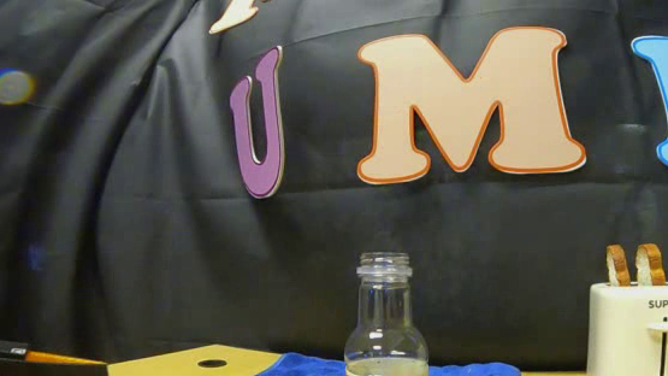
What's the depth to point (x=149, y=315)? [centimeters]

99.4 centimeters

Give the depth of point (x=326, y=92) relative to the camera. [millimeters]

761 millimeters

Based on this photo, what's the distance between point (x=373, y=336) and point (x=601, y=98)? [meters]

0.529 meters

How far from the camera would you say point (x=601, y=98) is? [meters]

0.483 meters

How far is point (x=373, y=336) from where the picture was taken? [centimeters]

24.5 centimeters

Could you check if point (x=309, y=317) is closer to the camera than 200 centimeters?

yes

